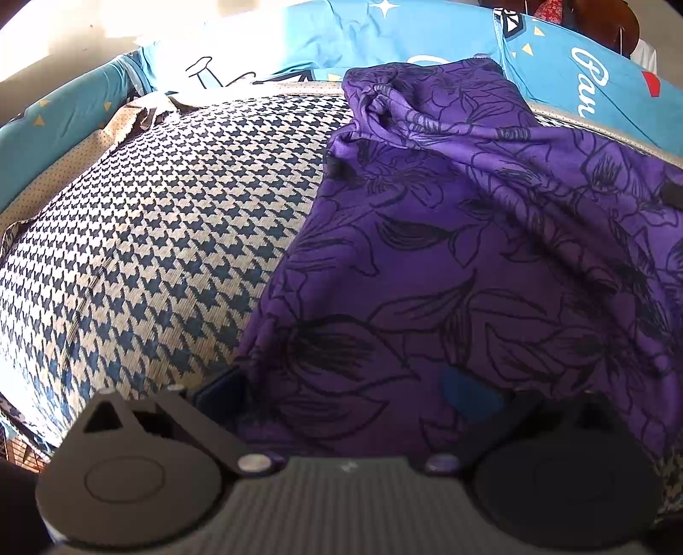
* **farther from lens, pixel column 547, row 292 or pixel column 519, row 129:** pixel column 519, row 129
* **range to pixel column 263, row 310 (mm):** 163
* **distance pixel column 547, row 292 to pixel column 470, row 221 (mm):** 68
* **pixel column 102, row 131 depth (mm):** 363
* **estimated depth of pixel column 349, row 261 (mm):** 176
